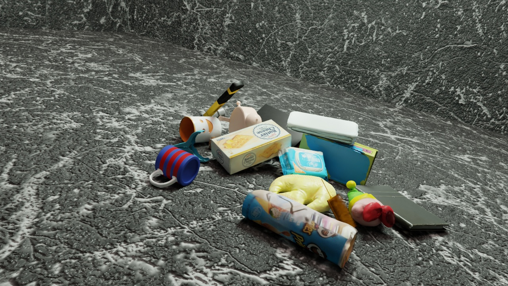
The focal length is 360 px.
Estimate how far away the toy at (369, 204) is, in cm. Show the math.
Opposite edges: (346, 184), (395, 219)
Real size ≈ 14.6 cm
Size in pixels = √((395 - 346)² + (219 - 184)²) = 60 px
Distance from the camera = focal length · real size / size in pixels = 360 · 14.6 / 60 = 87.6 cm
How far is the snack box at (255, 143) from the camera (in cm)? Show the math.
Opposite edges: (214, 158), (288, 132)
Real size ≈ 22.0 cm
Size in pixels = √((288 - 214)² + (158 - 132)²) = 78 px
Distance from the camera = focal length · real size / size in pixels = 360 · 22.0 / 78 = 101.5 cm
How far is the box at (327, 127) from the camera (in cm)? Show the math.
Opposite edges: (288, 117), (357, 134)
Real size ≈ 21.3 cm
Size in pixels = √((357 - 288)² + (134 - 117)²) = 71 px
Distance from the camera = focal length · real size / size in pixels = 360 · 21.3 / 71 = 108.0 cm
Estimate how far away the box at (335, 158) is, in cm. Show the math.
Opposite edges: (299, 145), (370, 169)
Real size ≈ 22.7 cm
Size in pixels = √((370 - 299)² + (169 - 145)²) = 75 px
Distance from the camera = focal length · real size / size in pixels = 360 · 22.7 / 75 = 109.0 cm
